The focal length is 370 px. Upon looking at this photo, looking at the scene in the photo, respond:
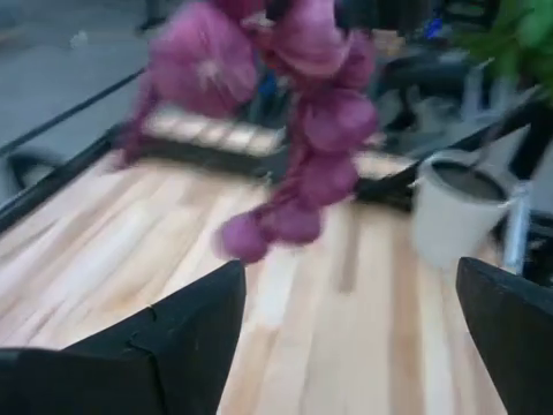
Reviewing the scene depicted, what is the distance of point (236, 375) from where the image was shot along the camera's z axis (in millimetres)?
408

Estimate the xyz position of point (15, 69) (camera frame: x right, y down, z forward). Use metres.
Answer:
(-1.984, -1.054, 3.079)

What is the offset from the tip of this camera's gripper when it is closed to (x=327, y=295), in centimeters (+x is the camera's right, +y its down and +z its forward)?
(4.8, 9.9, 39.3)

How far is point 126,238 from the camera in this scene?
0.562 m

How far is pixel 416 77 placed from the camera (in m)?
2.058

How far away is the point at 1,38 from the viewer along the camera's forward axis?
356.0 centimetres

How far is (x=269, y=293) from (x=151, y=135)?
0.441 m

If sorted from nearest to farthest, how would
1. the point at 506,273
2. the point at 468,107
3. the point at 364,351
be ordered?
the point at 506,273
the point at 364,351
the point at 468,107

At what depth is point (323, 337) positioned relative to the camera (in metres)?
0.448

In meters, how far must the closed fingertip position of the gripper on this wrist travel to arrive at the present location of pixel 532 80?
0.360

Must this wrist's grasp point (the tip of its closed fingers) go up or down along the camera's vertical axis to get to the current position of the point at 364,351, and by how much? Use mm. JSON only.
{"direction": "down", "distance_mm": 152}

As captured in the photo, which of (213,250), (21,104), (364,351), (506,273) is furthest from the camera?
(21,104)

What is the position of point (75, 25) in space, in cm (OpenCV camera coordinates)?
(-203.3, -184.9, 403.5)

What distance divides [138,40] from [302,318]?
4.137 meters

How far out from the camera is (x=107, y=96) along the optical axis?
287.6 centimetres

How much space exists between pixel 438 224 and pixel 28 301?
1.734ft

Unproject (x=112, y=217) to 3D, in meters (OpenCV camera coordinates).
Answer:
(-0.247, 0.015, 0.596)

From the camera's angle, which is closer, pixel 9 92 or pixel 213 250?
pixel 213 250

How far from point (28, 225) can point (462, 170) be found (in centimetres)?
64.1

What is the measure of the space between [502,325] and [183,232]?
0.536m

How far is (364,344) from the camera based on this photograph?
443 millimetres

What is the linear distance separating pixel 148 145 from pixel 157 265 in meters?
0.302

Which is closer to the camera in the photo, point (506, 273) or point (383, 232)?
point (506, 273)

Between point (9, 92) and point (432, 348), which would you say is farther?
point (9, 92)

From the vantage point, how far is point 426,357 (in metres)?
0.432

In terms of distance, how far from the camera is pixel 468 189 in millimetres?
516

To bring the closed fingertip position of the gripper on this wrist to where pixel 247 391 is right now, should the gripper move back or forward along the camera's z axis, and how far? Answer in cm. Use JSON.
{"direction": "forward", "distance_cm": 28.6}
